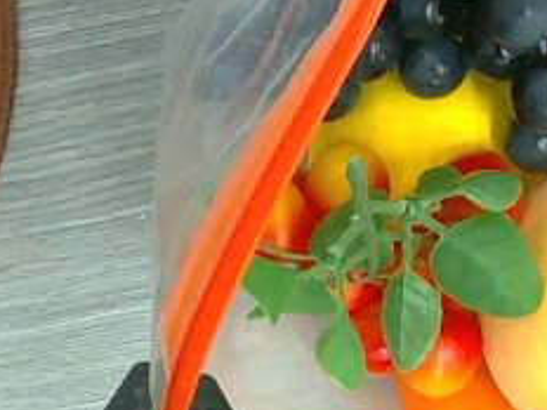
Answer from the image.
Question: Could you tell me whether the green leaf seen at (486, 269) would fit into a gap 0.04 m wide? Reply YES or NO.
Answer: YES.

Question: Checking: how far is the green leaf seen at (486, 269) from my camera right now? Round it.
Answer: 23 cm.

